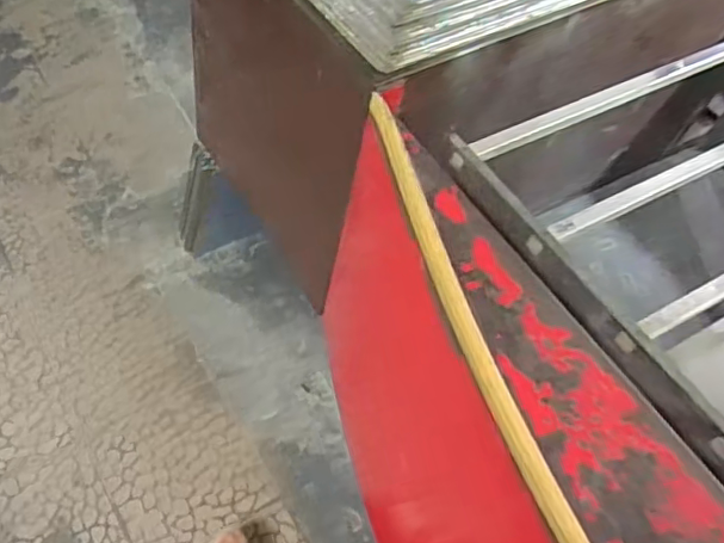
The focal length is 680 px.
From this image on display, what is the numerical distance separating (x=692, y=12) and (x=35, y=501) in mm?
1404

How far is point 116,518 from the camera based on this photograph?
1.30 m

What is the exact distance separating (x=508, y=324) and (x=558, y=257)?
9.8 cm

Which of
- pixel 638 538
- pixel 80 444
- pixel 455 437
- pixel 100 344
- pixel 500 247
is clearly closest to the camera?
pixel 638 538

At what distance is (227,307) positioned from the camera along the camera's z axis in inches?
63.16

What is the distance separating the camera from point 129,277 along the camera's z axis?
160.5cm

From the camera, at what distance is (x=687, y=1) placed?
98.7 cm

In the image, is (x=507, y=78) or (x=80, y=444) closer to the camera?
(x=507, y=78)

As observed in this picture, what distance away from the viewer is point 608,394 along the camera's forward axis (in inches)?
21.22

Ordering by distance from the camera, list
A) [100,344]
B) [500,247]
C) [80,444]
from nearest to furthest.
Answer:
[500,247]
[80,444]
[100,344]

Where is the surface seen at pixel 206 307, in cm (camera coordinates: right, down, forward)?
(-37.8, 8.7, 159.3)

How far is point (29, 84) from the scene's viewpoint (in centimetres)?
195.9

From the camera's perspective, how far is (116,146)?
1898 mm

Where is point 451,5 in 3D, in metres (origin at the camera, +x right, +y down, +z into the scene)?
(0.083, -0.262, 0.696)

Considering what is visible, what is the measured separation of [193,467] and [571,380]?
1039 millimetres

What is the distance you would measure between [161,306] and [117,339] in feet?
0.43

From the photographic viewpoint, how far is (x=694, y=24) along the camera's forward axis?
42.09 inches

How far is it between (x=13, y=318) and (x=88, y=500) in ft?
1.59

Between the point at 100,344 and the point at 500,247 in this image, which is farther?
the point at 100,344

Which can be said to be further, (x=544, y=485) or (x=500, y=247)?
(x=500, y=247)

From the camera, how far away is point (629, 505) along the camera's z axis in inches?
19.46

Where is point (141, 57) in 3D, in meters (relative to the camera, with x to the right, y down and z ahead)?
(-0.719, -0.686, 2.125)

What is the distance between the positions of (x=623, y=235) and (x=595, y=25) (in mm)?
479
